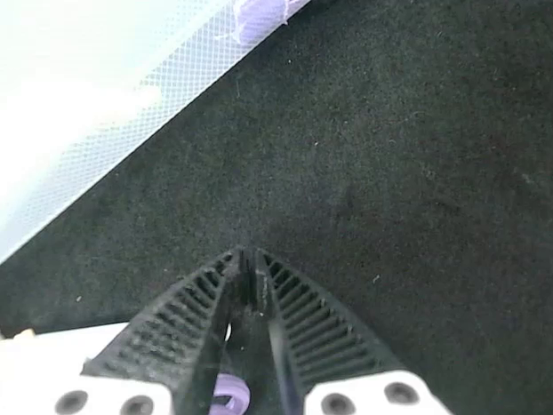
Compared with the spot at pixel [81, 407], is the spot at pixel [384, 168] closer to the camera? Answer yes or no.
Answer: No.
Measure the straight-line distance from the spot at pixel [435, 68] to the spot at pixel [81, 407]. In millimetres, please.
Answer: 150 mm.
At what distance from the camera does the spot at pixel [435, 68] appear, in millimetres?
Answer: 149 mm.
